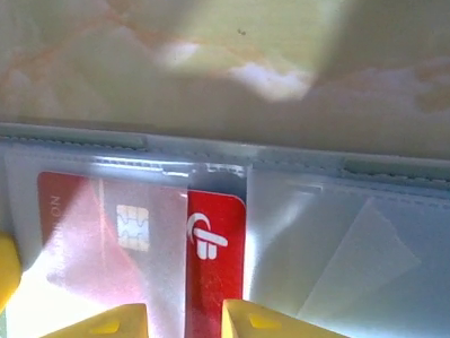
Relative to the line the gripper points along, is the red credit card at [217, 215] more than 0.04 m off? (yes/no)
no
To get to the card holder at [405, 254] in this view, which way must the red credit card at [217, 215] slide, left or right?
right
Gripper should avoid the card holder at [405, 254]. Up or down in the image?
down
